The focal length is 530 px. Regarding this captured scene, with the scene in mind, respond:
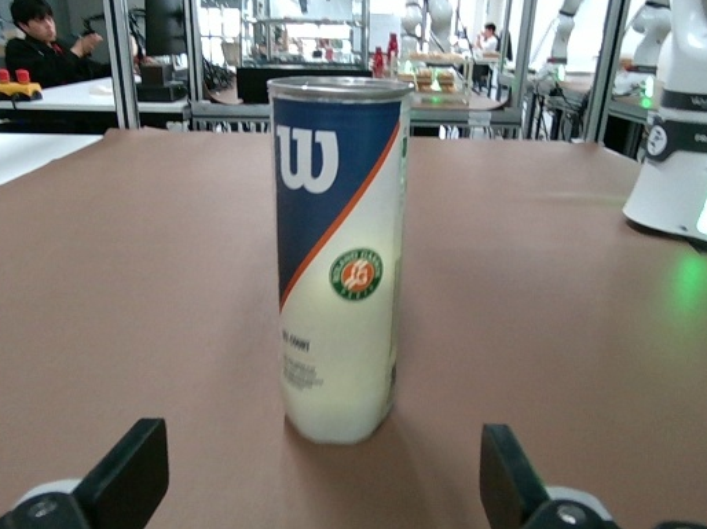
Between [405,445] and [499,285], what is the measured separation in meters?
0.266

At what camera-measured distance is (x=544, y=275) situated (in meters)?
0.575

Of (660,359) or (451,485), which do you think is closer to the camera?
(451,485)

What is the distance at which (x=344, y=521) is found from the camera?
0.279m

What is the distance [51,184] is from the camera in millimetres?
849

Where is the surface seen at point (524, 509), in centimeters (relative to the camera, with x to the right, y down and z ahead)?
(3.7, 5.2, 11.4)

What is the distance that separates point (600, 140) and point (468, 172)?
55.1cm

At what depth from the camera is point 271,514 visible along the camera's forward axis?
0.923ft

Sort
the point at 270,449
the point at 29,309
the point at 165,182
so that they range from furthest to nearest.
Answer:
the point at 165,182, the point at 29,309, the point at 270,449

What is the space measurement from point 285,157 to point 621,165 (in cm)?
101.4

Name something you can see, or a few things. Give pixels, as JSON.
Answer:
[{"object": "seated person", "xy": [44, 41]}]

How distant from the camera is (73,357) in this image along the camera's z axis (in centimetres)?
41.1

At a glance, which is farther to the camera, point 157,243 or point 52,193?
point 52,193

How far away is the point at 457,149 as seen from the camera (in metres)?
1.198

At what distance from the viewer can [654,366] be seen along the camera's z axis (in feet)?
1.363

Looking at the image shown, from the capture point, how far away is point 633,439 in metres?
0.339

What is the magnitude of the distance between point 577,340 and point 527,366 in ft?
0.221

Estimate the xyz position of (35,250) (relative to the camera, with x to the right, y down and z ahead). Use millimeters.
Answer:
(-360, -16, 601)
